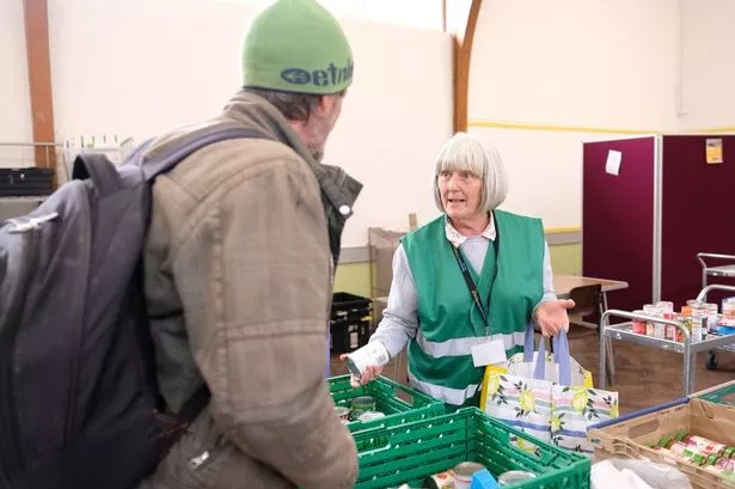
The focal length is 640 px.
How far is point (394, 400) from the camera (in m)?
1.560
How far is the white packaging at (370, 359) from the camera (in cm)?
157.4
